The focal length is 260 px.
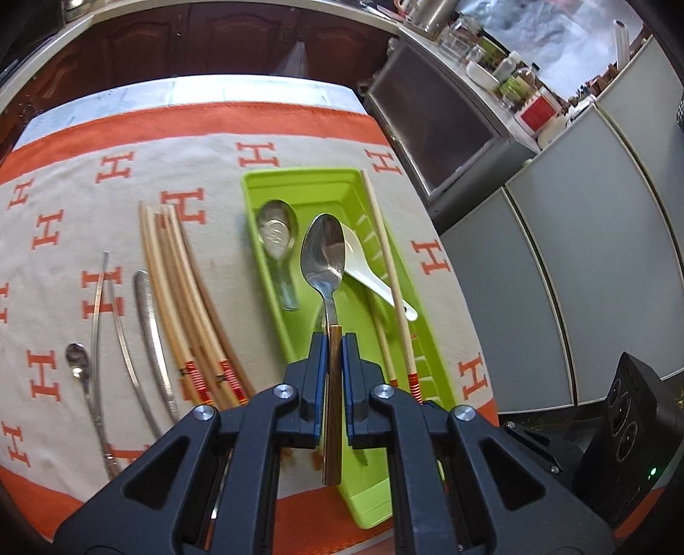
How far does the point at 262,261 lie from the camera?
6.89 inches

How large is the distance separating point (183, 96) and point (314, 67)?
27.59 inches

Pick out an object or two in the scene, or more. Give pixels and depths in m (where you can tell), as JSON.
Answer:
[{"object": "small spoon", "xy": [77, 358]}, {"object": "flat metal utensil", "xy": [150, 332], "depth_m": 0.165}, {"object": "short metal spoon", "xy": [278, 233], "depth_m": 0.229}, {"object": "green tray", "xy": [257, 239], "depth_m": 0.181}]

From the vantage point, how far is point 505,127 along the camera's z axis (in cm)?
44.3

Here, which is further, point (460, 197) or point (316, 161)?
point (460, 197)

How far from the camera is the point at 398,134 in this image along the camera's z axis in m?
0.78

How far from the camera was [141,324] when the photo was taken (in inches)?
6.49

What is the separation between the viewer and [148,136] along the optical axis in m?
0.23

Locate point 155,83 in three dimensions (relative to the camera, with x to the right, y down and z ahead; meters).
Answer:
(-0.296, -0.305, 0.274)

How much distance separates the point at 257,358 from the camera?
19.1 cm

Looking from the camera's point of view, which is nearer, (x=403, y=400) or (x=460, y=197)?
(x=403, y=400)

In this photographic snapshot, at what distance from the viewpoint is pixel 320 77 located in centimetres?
81.0

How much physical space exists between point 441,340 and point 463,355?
0.04 meters

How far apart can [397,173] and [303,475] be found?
368 mm

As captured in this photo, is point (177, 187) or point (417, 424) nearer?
point (417, 424)

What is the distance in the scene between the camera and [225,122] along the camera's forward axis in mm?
277

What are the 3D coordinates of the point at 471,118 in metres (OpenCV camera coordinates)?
(0.354, -0.391, 0.536)

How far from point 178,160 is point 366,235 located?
0.22 m
